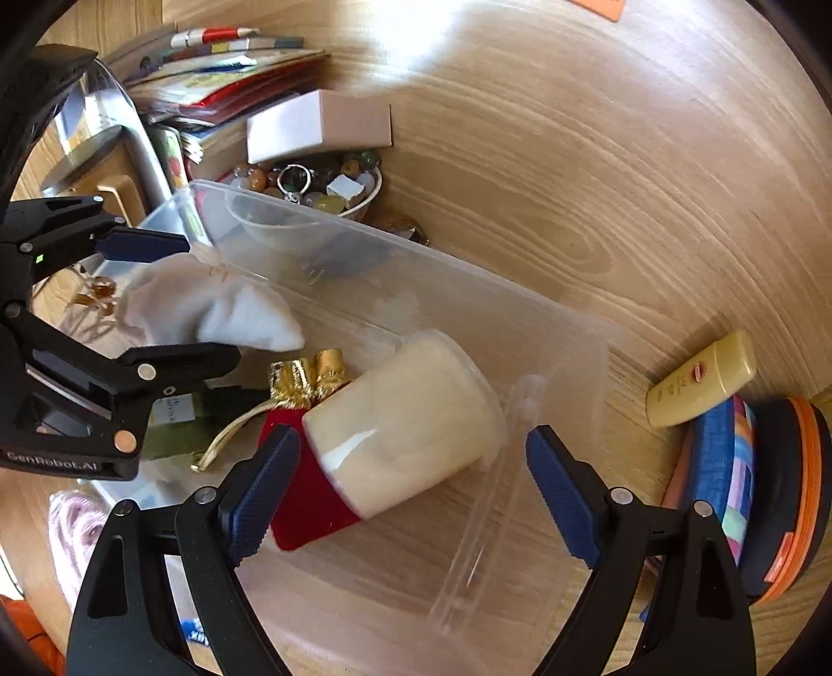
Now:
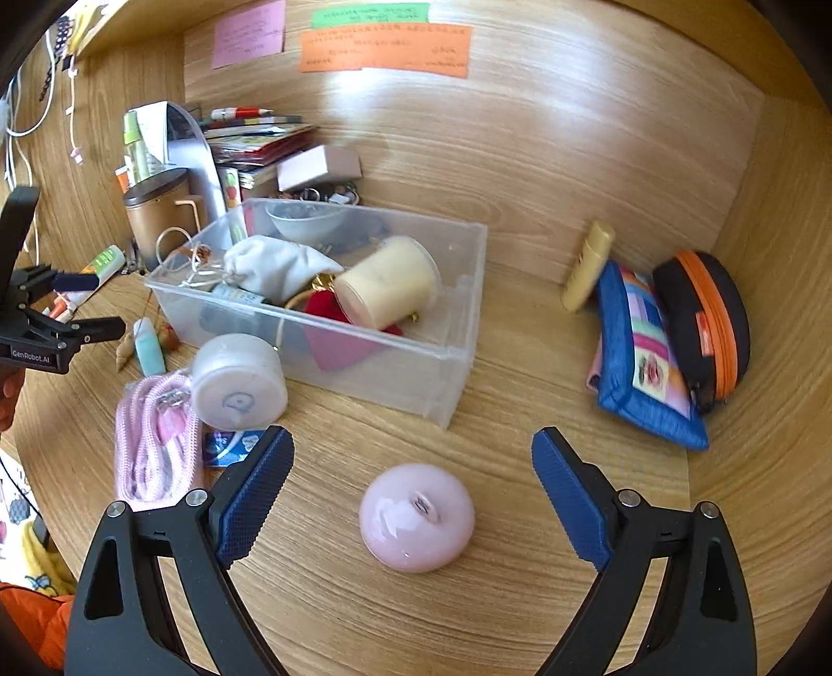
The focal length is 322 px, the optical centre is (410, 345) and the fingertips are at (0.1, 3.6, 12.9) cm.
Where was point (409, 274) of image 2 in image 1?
[439, 443]
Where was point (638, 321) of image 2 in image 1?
[732, 509]
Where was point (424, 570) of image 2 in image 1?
out of view
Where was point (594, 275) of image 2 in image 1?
[707, 407]
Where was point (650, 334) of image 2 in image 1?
[735, 533]
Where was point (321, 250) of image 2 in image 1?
[300, 279]
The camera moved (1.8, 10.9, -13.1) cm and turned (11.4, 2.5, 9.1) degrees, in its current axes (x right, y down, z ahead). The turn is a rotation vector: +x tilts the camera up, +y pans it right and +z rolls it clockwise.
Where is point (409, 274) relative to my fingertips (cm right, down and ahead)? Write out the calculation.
Match in image 1: (439, 443)
Lens distortion: small
Corrected for the turn = (439, 443) rotated by (-11.4, -2.5, -9.1) degrees = (448, 512)
Disparity in y = 512 - 274 = 238 px
Pixels from centre = 512 - 345 = 167 px
Depth = (focal length * move down - pixels from centre * move ahead) / disparity = (322 * 10.9 - 167 * (-13.1)) / 238 = (3509.8 - (-2187.7)) / 238 = 5697.5 / 238 = 23.9 cm
Right of the camera = (x - centre x) * depth / focal length = (409 - 410) * 23.9 / 322 = -0.1 cm
Down from the camera = (y - centre y) * depth / focal length = (274 - 345) * 23.9 / 322 = -5.3 cm
From the fingertips = (right, down, depth) - fingertips = (-0.1, -5.3, 23.9) - (0.1, 3.6, 12.9) = (-0.2, -8.9, 11.0) cm
Between the fingers? no
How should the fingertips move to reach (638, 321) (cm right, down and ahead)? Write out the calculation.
Match in image 1: (732, 509)
Lens distortion: too large to triangulate
Estimated depth ≈ 21.9 cm
Right of the camera ≈ 19.0 cm
Down from the camera ≈ -2.1 cm
From the fingertips = (right, down, depth) - fingertips = (19.0, -2.1, 21.9) - (0.1, 3.6, 12.9) = (18.9, -5.7, 9.0) cm
Between the fingers? no
